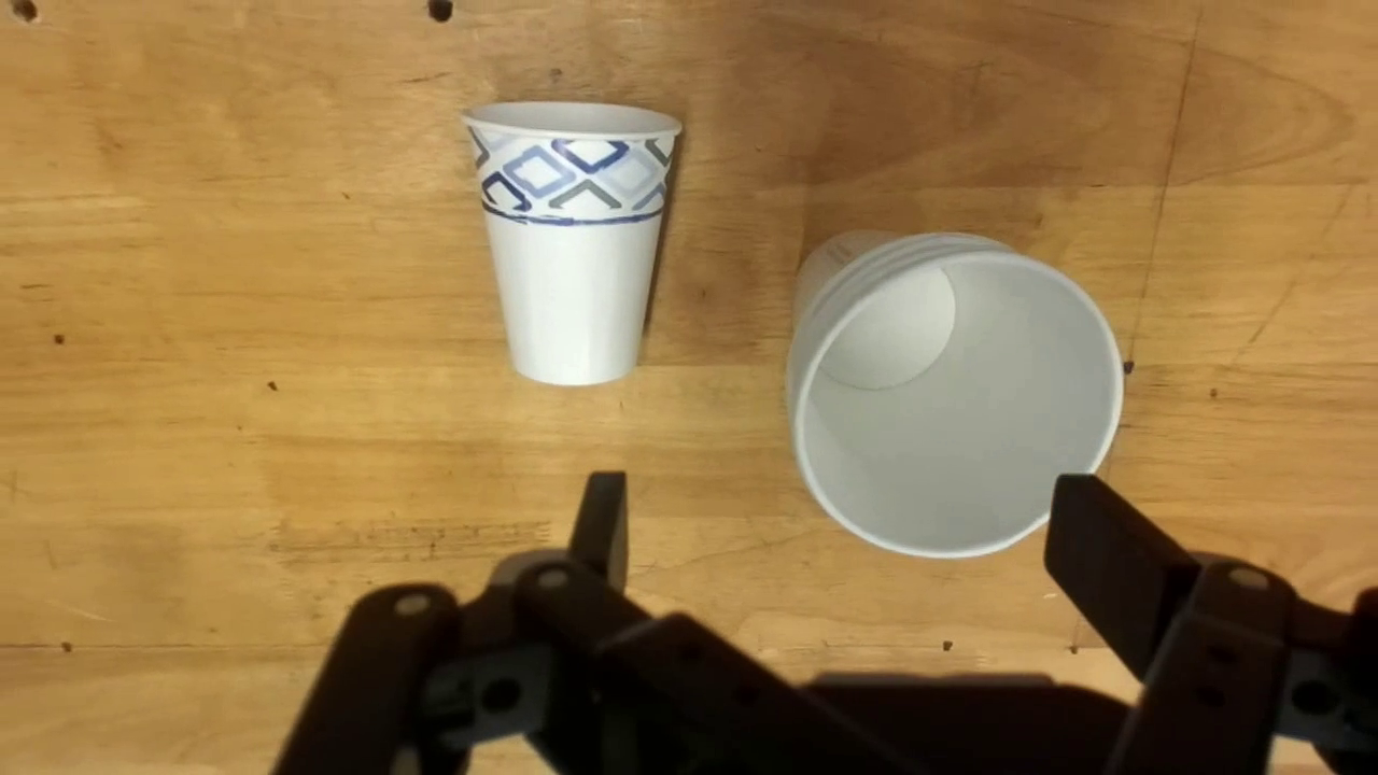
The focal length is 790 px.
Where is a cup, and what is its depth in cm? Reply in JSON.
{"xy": [572, 157], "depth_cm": 25.4}
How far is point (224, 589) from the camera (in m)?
0.399
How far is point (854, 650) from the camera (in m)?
0.410
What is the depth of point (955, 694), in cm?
9.4
